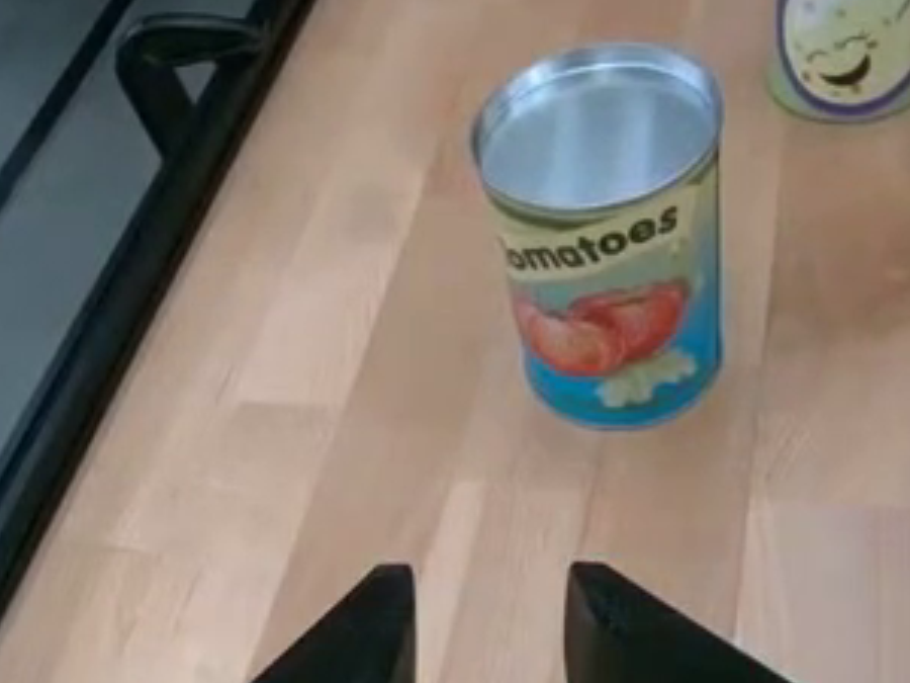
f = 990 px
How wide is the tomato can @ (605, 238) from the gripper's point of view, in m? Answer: 0.063 metres
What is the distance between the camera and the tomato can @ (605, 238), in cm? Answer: 25.7 centimetres
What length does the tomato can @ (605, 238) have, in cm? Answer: 11.8 centimetres
